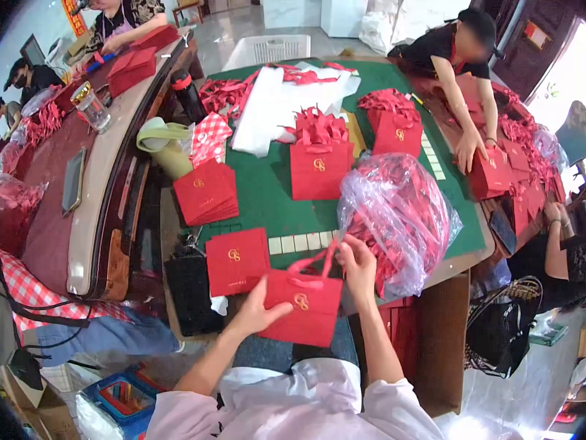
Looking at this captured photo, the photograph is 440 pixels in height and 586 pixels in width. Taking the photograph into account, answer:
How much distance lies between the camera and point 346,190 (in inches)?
19.02

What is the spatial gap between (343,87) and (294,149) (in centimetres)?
38.4

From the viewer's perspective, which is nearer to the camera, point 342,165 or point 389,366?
point 389,366

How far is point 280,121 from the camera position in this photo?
64.0 cm

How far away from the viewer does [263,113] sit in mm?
652

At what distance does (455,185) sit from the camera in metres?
0.56

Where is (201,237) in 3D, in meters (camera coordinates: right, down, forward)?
(-0.228, 0.044, 0.533)

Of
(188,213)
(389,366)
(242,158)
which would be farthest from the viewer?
(242,158)

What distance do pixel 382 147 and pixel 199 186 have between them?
502 millimetres

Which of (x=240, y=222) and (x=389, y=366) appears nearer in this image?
(x=389, y=366)

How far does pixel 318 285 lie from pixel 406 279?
0.20 meters

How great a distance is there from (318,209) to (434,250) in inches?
11.71

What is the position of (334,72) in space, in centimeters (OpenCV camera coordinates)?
(15.3, -56.3, 72.3)

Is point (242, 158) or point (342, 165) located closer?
point (342, 165)

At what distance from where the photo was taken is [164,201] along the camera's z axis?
582 mm

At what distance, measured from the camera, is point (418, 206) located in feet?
1.52

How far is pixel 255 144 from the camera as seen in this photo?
2.014ft

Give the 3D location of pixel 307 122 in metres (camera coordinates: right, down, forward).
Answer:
(0.038, -0.268, 0.580)

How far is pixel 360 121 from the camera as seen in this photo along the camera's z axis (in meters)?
0.67

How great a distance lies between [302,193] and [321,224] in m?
0.09

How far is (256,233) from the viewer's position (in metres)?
0.54

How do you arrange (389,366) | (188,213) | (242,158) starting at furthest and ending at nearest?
(242,158), (188,213), (389,366)

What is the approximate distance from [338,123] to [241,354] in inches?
27.16
